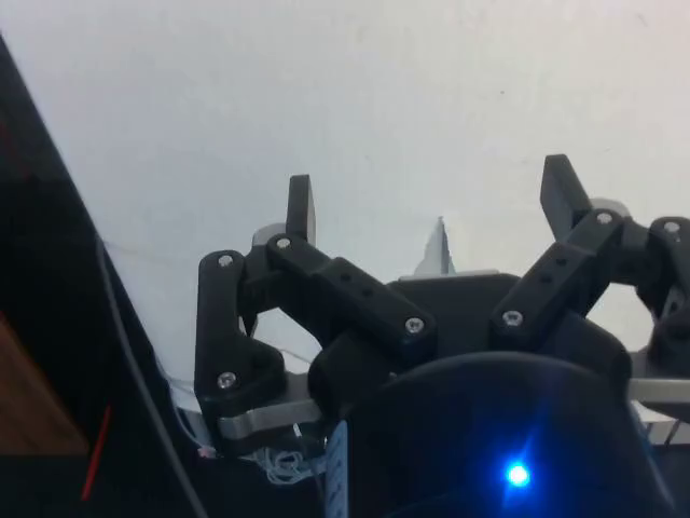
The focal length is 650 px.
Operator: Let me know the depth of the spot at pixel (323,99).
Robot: Maybe 0.600 meters.
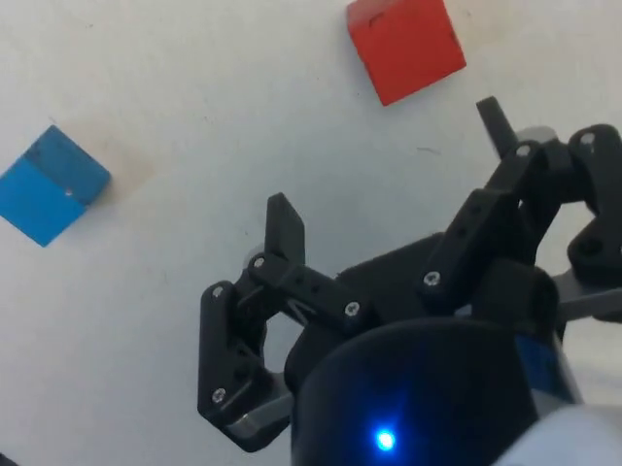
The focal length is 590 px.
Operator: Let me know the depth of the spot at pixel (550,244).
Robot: Maybe 0.444 meters.
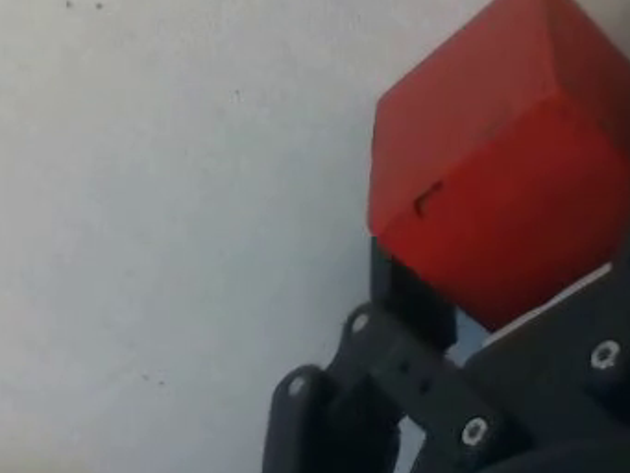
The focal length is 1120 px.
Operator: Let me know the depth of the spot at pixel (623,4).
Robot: Maybe 0.244 meters.
